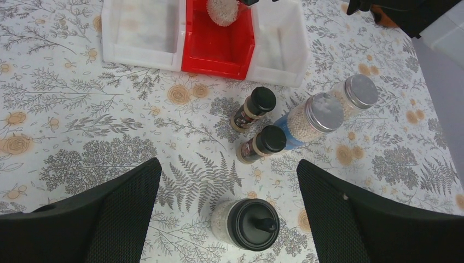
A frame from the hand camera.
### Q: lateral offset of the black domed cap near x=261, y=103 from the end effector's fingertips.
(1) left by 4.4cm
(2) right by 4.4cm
(2) right by 4.4cm

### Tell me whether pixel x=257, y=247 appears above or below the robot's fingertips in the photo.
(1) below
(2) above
(1) below

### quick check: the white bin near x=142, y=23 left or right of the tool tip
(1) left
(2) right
(1) left

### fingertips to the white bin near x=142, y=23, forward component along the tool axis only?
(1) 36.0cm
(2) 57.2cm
(1) 36.0cm

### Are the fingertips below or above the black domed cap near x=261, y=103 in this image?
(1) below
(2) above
(1) below

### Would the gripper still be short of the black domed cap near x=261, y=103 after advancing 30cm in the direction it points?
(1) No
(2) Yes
(1) No

